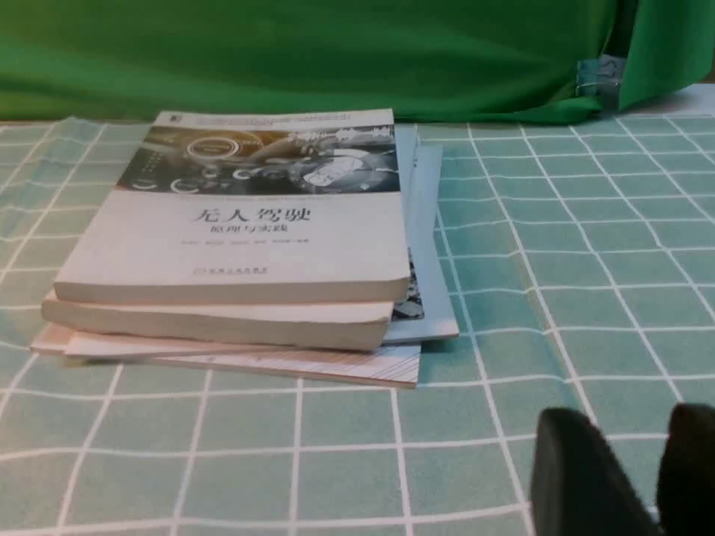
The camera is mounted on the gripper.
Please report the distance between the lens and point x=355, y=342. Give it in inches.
13.7 inches
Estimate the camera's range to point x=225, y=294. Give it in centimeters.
35.3 centimeters
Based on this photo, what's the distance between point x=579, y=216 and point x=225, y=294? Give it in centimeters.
26.3 centimeters
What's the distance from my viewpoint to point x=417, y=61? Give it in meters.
0.606 meters
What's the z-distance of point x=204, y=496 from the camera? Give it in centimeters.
29.3 centimeters
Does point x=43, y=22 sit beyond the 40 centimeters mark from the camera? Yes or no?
Yes
